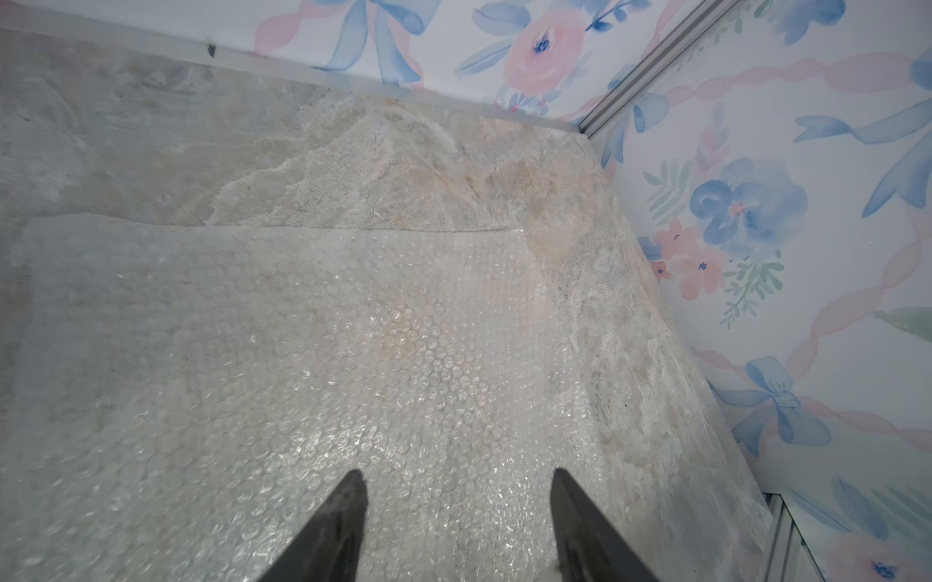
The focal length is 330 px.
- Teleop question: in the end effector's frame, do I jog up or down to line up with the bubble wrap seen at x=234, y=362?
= down
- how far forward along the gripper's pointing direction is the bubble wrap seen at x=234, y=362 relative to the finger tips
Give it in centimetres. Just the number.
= 10.6
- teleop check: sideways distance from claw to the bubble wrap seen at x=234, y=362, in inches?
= left: 5.6
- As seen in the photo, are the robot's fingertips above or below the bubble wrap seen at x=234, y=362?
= below
